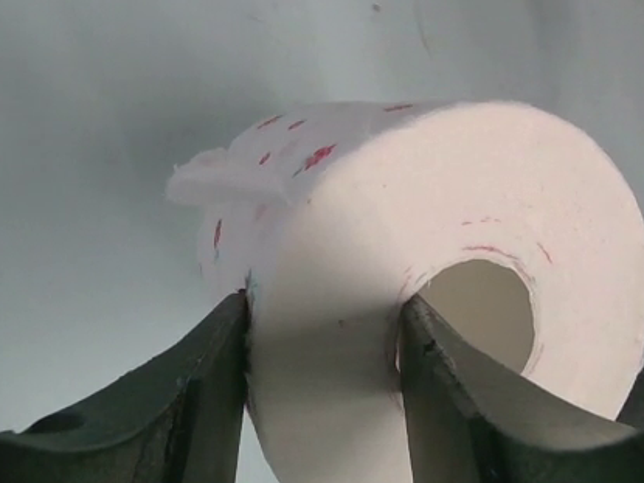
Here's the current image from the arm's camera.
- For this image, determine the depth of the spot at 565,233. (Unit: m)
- 0.145 m
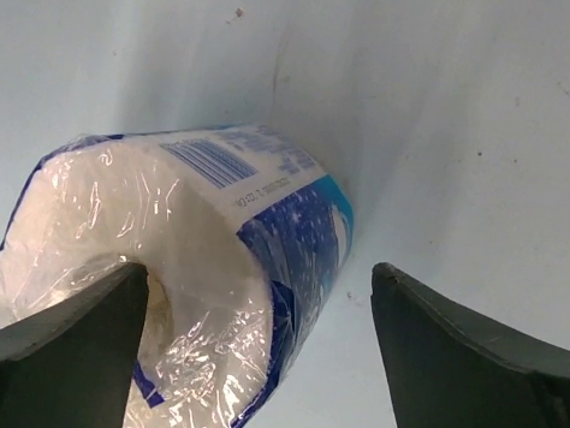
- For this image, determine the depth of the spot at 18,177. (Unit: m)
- 0.287 m
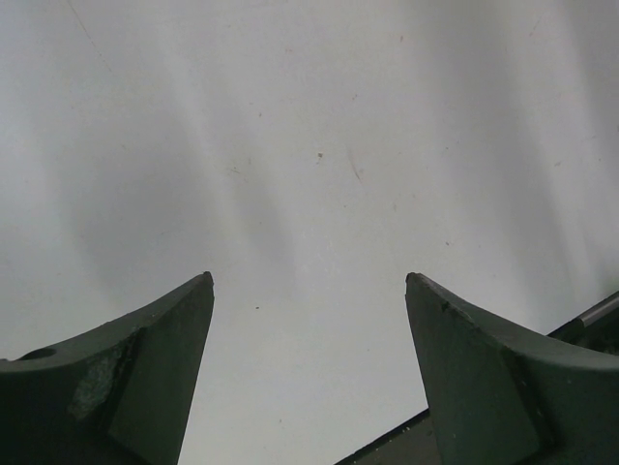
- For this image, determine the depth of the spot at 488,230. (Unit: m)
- 0.367 m
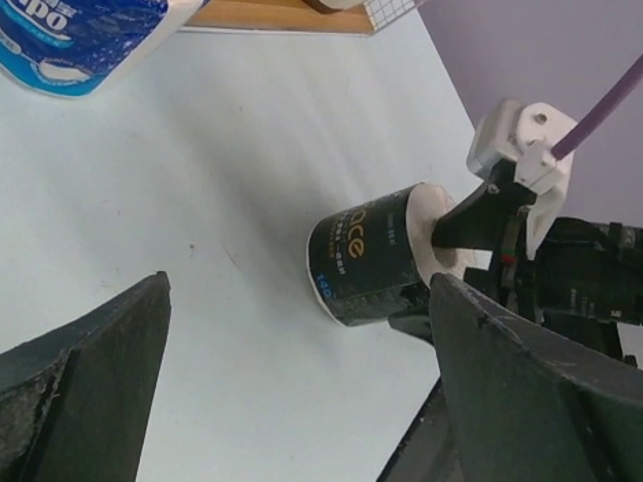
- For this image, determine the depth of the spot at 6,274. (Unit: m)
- 0.284 m
